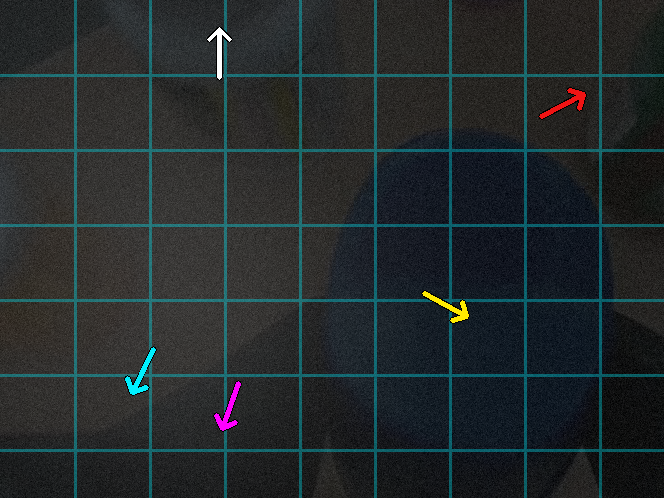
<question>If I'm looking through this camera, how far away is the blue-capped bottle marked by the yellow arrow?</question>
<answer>approx. 7.7 centimeters</answer>
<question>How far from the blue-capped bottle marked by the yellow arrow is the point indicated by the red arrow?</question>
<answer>approx. 13.8 centimeters</answer>
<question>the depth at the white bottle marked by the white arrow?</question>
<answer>approx. 11.6 centimeters</answer>
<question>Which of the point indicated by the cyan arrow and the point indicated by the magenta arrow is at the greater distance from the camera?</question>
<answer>the point indicated by the cyan arrow</answer>
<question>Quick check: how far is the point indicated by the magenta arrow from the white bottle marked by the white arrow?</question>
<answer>approx. 8.2 centimeters</answer>
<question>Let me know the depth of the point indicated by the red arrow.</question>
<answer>approx. 18.3 centimeters</answer>
